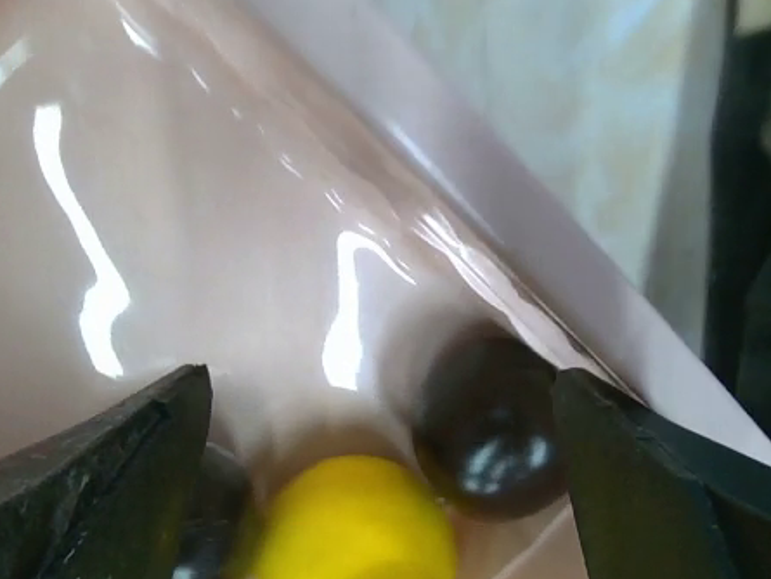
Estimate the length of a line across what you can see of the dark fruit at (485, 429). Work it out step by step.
Physical size ~ 6.0 cm
Opposite edges: (478, 336), (493, 518)
Size in pixels = sqrt((493 - 478)**2 + (518 - 336)**2) = 183 px
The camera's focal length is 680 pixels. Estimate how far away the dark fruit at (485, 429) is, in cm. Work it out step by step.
Depth = focal length * physical size / size in pixels = 680 * 6.0 / 183 = 22.3 cm
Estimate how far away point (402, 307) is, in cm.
25.4
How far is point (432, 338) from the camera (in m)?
0.26
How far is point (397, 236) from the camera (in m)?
0.24
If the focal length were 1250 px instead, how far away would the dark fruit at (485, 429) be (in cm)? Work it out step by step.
Depth = focal length * physical size / size in pixels = 1250 * 6.0 / 183 = 41.0 cm
